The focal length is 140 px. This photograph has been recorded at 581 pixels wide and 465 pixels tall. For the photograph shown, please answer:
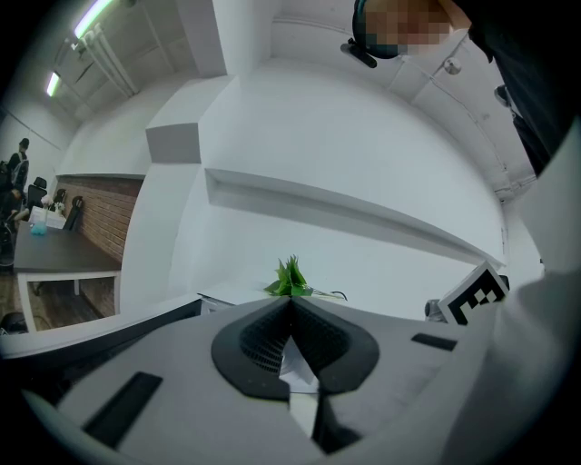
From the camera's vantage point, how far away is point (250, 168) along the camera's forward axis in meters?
0.60

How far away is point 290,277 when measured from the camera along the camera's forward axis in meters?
0.34

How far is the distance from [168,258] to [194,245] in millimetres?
170

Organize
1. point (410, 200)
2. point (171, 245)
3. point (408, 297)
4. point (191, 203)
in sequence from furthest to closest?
point (408, 297) > point (410, 200) > point (191, 203) > point (171, 245)

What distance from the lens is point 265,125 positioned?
64.7 cm

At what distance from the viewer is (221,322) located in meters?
0.07

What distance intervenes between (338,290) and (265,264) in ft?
1.39

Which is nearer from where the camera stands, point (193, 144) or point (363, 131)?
point (193, 144)

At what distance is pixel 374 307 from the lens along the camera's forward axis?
2.285 feet

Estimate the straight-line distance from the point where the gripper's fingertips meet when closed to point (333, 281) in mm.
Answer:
676

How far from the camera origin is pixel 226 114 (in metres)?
0.60

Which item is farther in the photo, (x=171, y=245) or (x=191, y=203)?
(x=191, y=203)

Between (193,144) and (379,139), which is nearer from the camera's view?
(193,144)

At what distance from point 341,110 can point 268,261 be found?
107.5 centimetres

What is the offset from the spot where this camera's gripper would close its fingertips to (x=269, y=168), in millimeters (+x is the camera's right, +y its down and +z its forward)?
(-109, -351, 499)

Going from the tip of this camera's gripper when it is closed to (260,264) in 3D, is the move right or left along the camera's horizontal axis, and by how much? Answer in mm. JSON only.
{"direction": "left", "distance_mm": 162}

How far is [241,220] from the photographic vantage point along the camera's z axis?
72.0 cm

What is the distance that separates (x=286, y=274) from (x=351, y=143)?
30.71 inches

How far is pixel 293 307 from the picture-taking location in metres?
0.10

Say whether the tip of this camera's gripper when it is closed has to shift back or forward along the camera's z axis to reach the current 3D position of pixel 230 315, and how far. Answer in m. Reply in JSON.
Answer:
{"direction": "back", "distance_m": 0.035}

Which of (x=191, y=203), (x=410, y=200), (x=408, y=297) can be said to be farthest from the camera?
(x=408, y=297)

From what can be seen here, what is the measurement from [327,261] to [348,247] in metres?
0.15

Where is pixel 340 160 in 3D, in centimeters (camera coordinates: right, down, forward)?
(26.2, -37.0, 64.3)

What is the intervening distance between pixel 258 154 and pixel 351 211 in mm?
608

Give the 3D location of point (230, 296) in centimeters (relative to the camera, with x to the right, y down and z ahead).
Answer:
(-14.1, 15.3, 28.7)

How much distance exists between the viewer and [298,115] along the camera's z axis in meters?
0.67

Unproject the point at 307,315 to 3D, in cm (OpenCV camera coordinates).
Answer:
(1.1, 5.8, 8.5)
